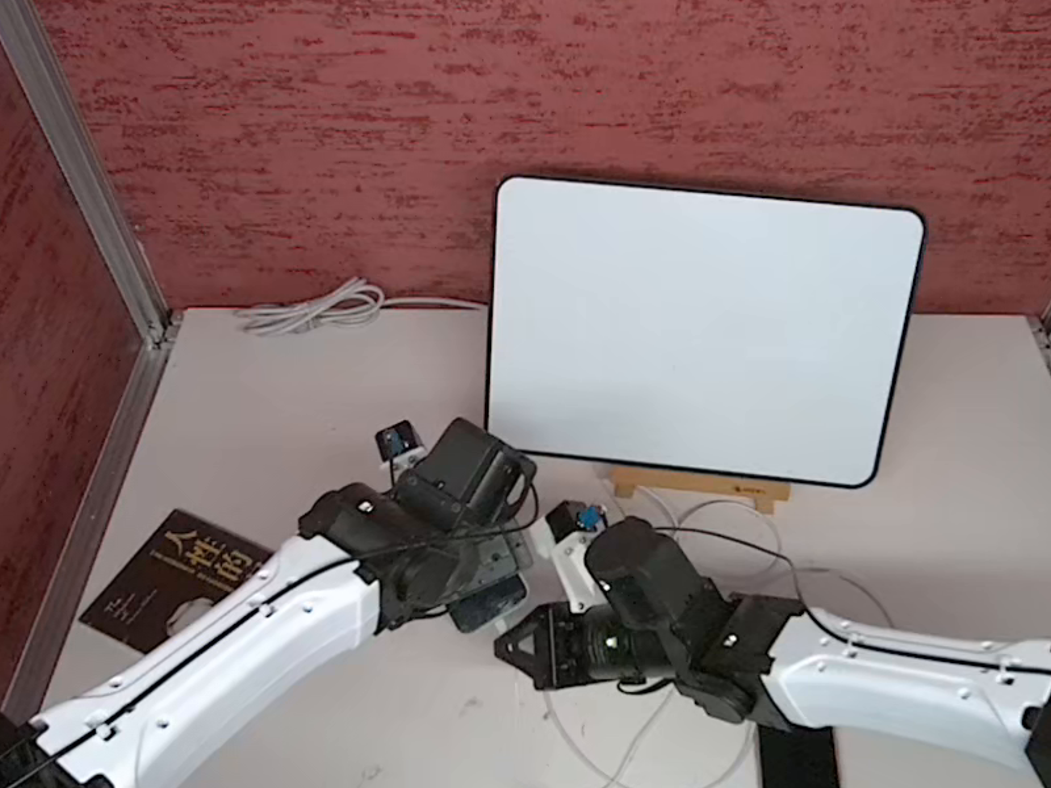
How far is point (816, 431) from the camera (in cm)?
97.4
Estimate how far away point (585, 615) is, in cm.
75.3
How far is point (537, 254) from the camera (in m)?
0.951
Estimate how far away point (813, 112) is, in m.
1.036
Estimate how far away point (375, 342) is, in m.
1.229
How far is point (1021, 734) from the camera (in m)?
0.478
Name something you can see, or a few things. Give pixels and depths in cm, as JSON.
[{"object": "coiled white cable at back", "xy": [264, 319], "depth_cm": 119.3}]
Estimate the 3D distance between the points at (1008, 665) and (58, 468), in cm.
97.3
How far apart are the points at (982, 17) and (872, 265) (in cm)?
28.2
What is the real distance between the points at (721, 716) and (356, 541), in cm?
27.6
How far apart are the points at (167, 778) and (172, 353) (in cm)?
84.6
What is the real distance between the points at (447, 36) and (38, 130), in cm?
45.3
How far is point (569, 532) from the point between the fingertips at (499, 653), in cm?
13.7
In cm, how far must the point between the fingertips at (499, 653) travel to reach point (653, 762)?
18.7
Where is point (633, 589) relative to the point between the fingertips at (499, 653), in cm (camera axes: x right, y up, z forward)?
10.4, 8.6, -16.1
